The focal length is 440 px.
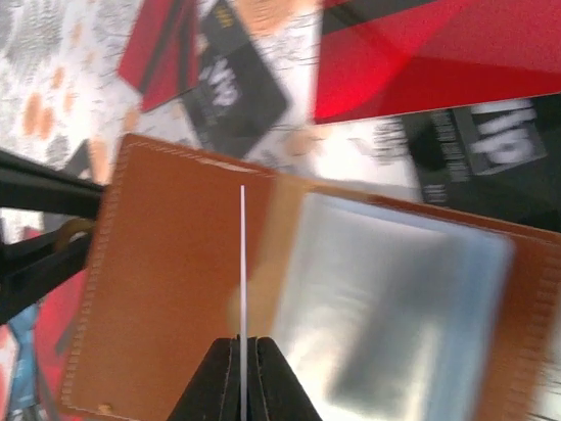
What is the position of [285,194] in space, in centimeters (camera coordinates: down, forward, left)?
(-0.6, 15.9, -0.1)

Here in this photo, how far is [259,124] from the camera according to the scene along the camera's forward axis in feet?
0.634

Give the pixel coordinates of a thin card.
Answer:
[241,262]

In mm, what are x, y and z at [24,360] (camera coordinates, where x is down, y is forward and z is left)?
(117, 324, 200)

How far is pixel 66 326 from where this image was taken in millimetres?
284

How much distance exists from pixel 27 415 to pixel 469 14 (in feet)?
1.211

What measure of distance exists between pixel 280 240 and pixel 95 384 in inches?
3.38

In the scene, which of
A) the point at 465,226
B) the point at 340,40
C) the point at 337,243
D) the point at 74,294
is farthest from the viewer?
the point at 74,294

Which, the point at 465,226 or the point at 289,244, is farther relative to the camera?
the point at 289,244

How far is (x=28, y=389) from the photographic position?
31.5 cm

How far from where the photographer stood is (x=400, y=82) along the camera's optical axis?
152 mm

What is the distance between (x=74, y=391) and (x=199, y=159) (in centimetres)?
9.7

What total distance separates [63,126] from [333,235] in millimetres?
274

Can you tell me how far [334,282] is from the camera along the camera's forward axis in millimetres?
146

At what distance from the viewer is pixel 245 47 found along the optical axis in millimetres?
204

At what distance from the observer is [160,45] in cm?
25.1

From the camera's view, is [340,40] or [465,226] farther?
[340,40]

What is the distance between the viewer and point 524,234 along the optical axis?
120mm
